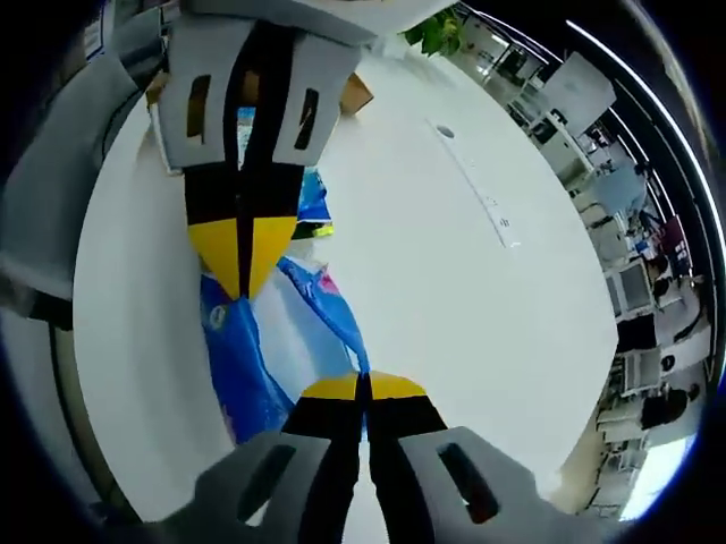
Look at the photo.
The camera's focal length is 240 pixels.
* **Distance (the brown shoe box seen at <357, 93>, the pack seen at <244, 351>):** 13 inches.
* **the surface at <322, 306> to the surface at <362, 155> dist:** 9 inches.
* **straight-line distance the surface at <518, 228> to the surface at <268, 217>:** 16 inches.
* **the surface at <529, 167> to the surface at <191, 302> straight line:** 30 inches.
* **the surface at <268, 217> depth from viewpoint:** 4 inches.
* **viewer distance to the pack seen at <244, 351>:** 4 inches.
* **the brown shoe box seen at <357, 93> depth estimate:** 10 inches.
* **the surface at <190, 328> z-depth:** 6 inches.
